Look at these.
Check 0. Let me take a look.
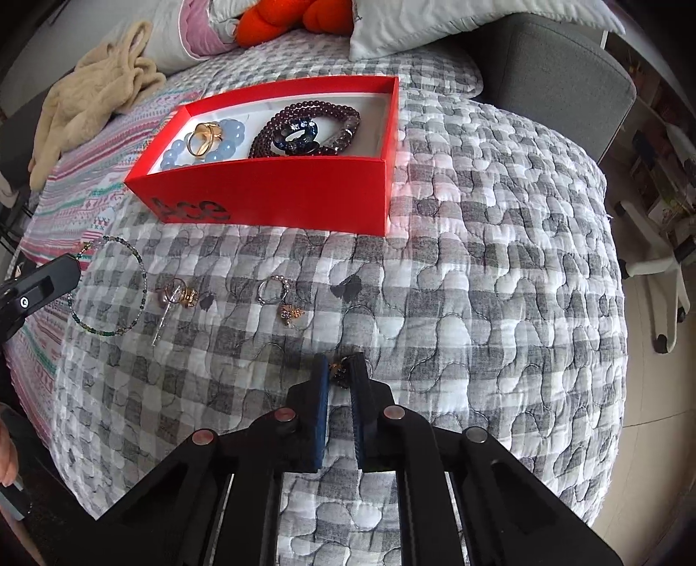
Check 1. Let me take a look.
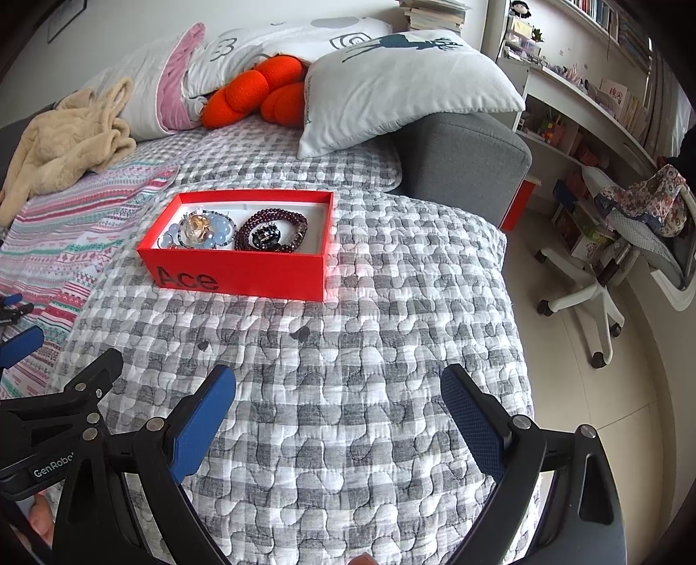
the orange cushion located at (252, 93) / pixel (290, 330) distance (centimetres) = 67.2
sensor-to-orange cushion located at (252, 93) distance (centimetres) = 53.7
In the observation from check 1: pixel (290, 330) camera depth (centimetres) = 22.3
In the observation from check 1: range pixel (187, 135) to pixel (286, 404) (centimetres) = 89.5
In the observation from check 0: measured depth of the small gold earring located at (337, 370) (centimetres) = 12.5
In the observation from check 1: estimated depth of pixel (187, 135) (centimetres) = 65.9
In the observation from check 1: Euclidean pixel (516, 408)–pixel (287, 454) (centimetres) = 19.7
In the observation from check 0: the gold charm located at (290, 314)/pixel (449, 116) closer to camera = gold charm located at (290, 314)
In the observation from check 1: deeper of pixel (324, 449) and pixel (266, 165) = pixel (266, 165)
